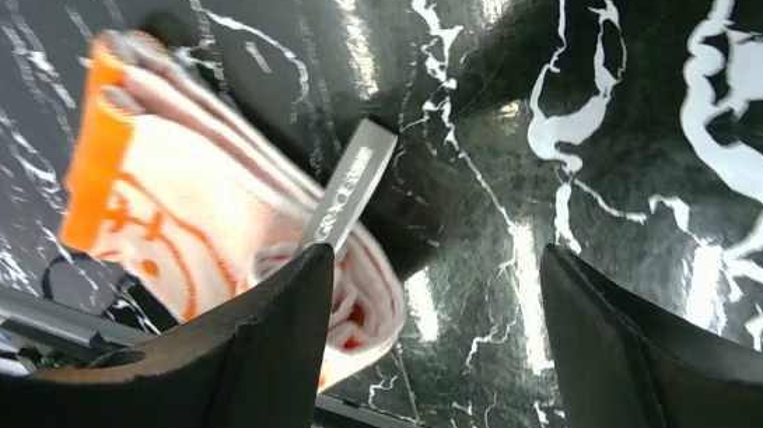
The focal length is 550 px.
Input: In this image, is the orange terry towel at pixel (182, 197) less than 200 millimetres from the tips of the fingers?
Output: Yes.
